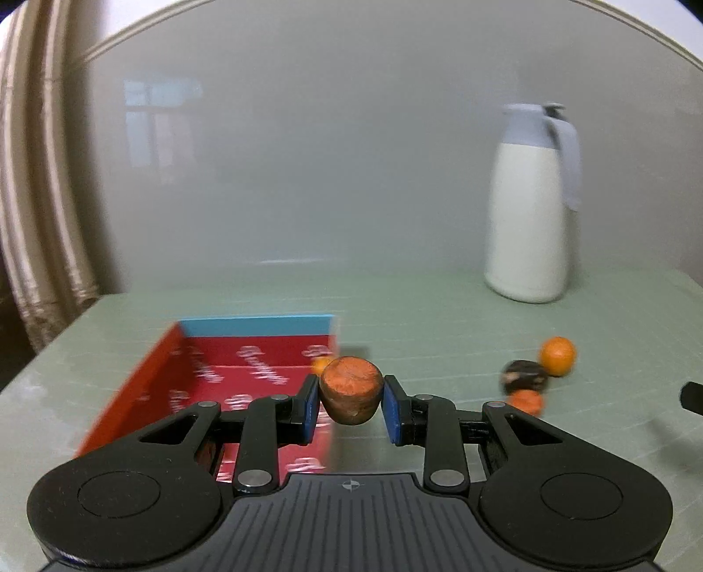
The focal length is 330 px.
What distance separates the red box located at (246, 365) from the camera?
318mm
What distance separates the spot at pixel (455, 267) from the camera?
512mm
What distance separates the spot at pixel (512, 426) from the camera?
85mm
